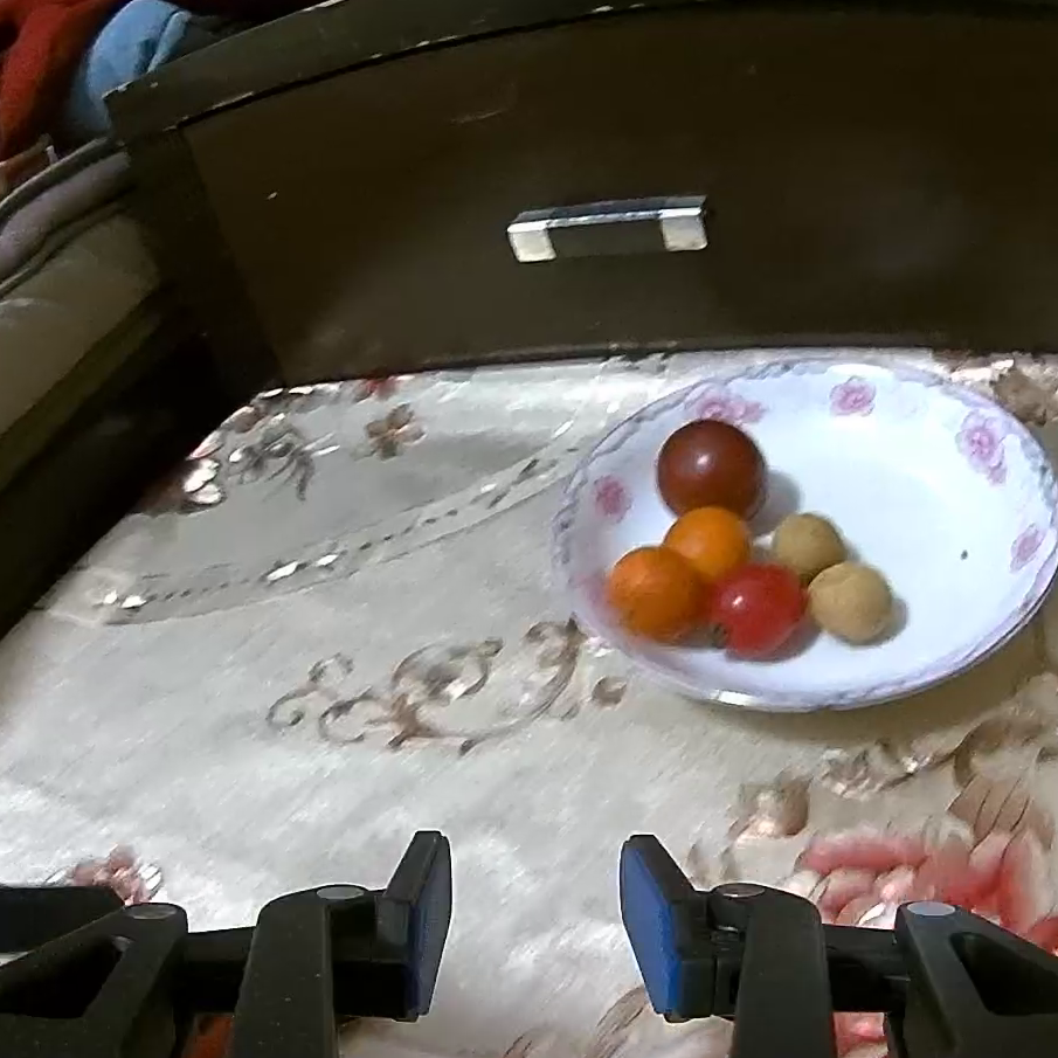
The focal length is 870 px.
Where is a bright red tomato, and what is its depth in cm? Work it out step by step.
Location: (758, 607)
Endpoints: (721, 643), (797, 577)
Size in the image = sqrt((797 - 721)**2 + (643 - 577)**2) = 101 px
Physical size ~ 3.2 cm
Depth = focal length * physical size / size in the image = 870 * 3.2 / 101 = 27.6 cm
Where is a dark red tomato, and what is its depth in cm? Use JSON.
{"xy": [711, 467], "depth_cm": 29.1}
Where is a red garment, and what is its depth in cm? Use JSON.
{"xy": [66, 32], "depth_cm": 36.4}
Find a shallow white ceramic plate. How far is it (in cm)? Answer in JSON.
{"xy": [942, 453], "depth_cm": 29.6}
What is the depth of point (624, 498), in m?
0.32
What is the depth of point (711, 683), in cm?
24.7
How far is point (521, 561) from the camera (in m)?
0.34
